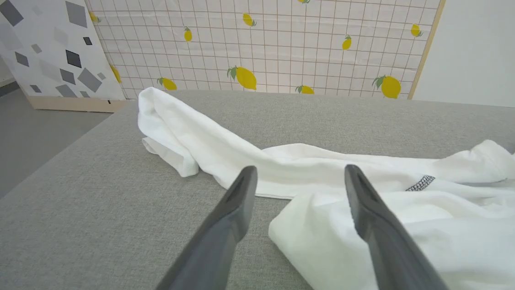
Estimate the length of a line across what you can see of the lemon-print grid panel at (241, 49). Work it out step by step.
Actual size ≈ 125.3 cm
Opposite edges: (104, 49), (426, 49)
Size in the image = 426 − 104 = 322 px
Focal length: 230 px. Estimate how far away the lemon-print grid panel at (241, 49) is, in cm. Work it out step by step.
Distance from the camera = focal length × actual size ÷ size in the image = 230 × 125.3 ÷ 322 = 89.5 cm
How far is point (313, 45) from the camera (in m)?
0.827
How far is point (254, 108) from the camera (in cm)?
37.0
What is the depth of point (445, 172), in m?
0.225
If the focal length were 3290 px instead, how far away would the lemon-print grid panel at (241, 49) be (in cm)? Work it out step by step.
Distance from the camera = focal length × actual size ÷ size in the image = 3290 × 125.3 ÷ 322 = 1280.2 cm
